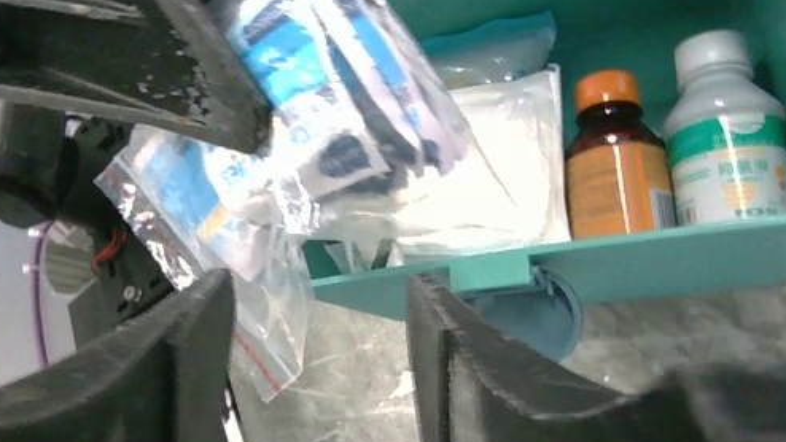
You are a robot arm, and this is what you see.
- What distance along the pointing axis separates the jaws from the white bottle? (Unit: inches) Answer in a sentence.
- Depth-wise, along the approach, the white bottle lies in front of the fingers by 3.4in.
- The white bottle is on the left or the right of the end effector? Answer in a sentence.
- Aligning the TCP with the white bottle requires a shift to the right.
